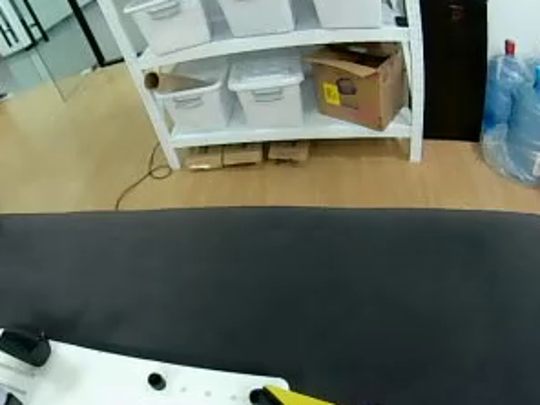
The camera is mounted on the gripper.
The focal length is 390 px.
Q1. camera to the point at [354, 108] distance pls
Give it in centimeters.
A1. 157.3 cm

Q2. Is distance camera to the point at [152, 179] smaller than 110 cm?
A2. no

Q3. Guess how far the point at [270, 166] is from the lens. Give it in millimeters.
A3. 1775 mm

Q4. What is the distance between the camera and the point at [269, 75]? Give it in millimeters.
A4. 1555 mm

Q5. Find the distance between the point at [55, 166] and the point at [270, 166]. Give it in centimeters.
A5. 134.4 cm

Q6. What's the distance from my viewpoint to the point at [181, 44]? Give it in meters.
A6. 1.408 m

